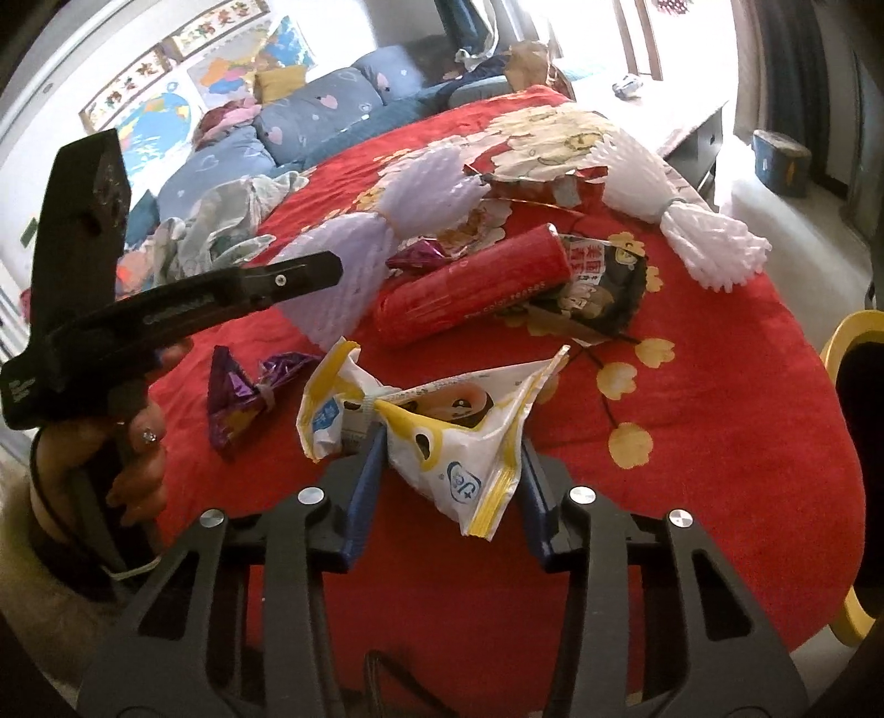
Left or right: which way does the dark foil snack wrapper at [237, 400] travel to reach the red canister in this shot?
Answer:
Right.
Is the red canister too big across to fit between gripper fingers set to 1.7 cm?
Answer:
Yes.
Assuming the red canister stays put, should the dark foil snack wrapper be carried down or up in the picture to reach it?
Answer:
Up.
